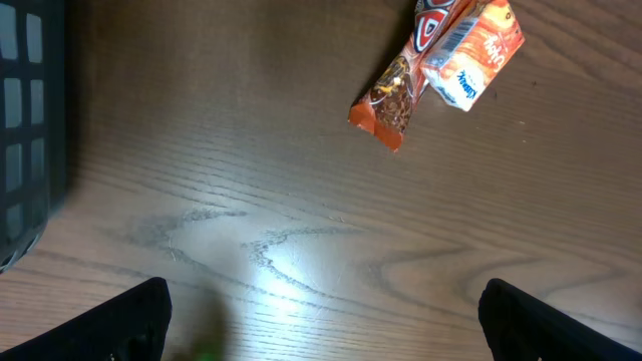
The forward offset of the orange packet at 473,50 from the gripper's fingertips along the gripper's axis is 18.0 centimeters.
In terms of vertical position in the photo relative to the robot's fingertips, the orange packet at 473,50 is further up.
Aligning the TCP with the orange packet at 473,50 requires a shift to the right.
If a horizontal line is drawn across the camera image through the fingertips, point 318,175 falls above it.
